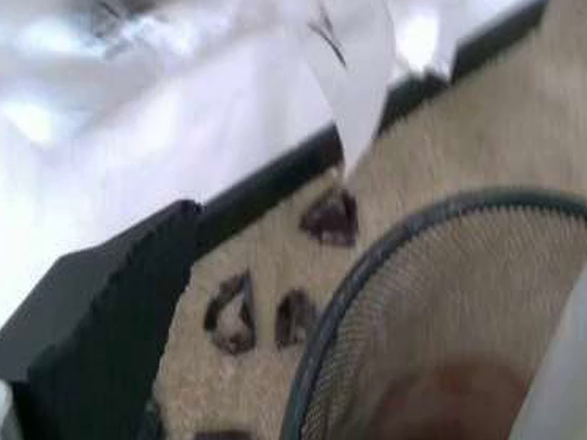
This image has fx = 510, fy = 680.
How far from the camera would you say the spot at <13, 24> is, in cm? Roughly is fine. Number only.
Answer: 31
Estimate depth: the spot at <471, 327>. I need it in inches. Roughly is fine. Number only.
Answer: 12
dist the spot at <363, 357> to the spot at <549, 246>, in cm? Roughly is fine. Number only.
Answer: 11
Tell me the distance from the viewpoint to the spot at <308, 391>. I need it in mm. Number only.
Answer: 205
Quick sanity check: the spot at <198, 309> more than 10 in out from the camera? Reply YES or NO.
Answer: YES
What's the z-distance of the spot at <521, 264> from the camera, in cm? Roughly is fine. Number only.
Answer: 27
